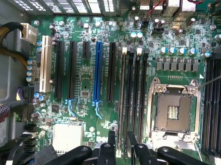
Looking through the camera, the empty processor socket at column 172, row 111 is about 20.3 cm away.
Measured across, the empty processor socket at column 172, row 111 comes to 4.9 cm.
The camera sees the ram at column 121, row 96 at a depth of 20.8 cm.
